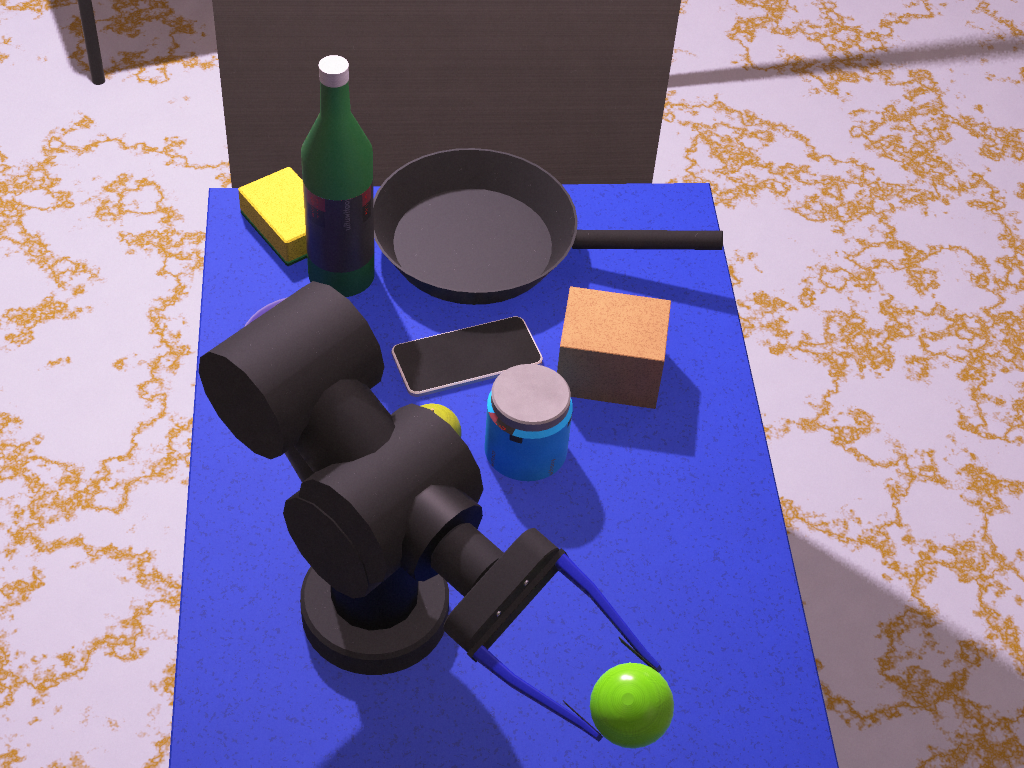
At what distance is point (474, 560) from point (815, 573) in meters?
1.499

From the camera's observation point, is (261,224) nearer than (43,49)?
Yes

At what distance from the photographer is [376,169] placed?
7.900 feet

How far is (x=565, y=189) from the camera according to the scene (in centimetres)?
191.9

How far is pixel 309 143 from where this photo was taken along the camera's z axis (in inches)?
67.28

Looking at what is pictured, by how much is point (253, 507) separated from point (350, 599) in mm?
209

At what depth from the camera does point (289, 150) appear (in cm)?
236.8

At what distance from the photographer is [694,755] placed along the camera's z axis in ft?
4.915

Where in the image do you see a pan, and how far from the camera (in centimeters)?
(492, 226), 193.1 centimeters

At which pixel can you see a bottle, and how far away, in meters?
(338, 189), 1.723 meters

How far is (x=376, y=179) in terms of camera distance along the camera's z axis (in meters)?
2.423

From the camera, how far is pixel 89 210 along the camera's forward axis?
126.26 inches

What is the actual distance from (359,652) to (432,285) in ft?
1.536

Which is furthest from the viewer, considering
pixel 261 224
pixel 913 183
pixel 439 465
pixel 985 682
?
pixel 913 183

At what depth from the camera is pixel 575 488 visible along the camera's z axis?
1690 millimetres

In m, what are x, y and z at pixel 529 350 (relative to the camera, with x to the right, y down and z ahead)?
(0.019, -0.037, 1.800)

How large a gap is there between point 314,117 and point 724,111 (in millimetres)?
1409

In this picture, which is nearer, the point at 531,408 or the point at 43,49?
the point at 531,408

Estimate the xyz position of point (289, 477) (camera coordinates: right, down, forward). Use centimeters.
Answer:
(-22.9, 9.6, 168.0)
